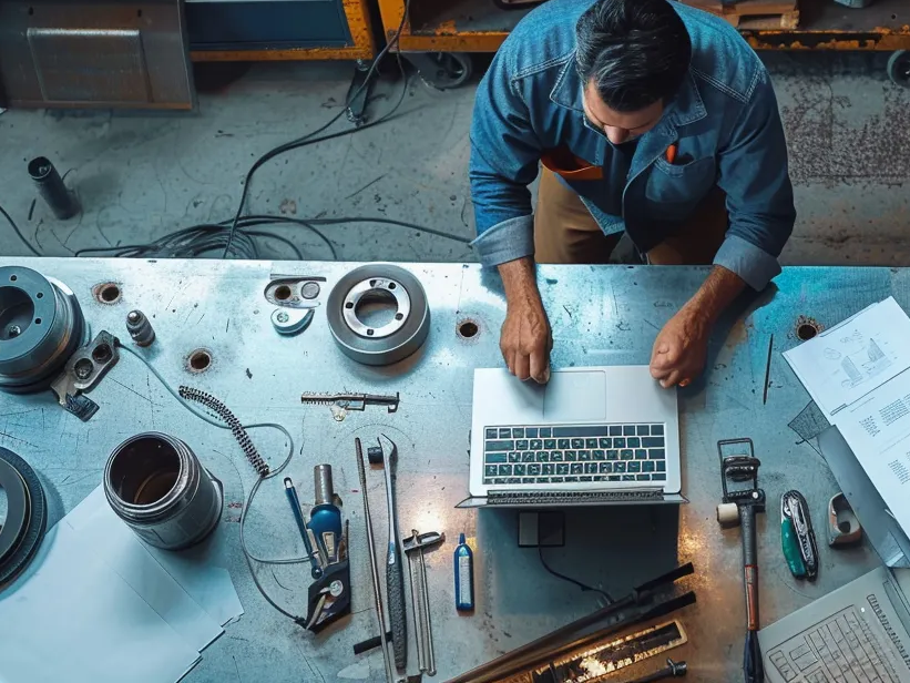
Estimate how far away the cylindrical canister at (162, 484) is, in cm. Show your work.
Edge pixels: (117, 445), (206, 539)
Real span across the line of sight ≈ 19.1 cm
Span in pixels = √((206 − 117)² + (539 − 445)²) = 129 px
Focal length ≈ 1230 px
Depth = focal length × real span / span in pixels = 1230 × 19.1 / 129 = 182.1 cm
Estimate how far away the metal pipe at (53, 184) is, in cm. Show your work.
Edge pixels: (33, 158), (71, 218)
Real span across the line of sight ≈ 18.4 cm
Span in pixels = √((71 − 33)² + (218 − 158)²) = 71 px
Depth = focal length × real span / span in pixels = 1230 × 18.4 / 71 = 318.8 cm
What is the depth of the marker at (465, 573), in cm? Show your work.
Edge pixels: (463, 534), (465, 613)
Real span across the line of sight ≈ 11.9 cm
Span in pixels = √((465 − 463)² + (613 − 534)²) = 79 px
Depth = focal length × real span / span in pixels = 1230 × 11.9 / 79 = 185.3 cm
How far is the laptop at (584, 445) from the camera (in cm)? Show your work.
Edge pixels: (470, 439), (680, 433)
Real span across the line of sight ≈ 32.5 cm
Span in pixels = √((680 − 470)² + (439 − 433)²) = 210 px
Depth = focal length × real span / span in pixels = 1230 × 32.5 / 210 = 190.4 cm
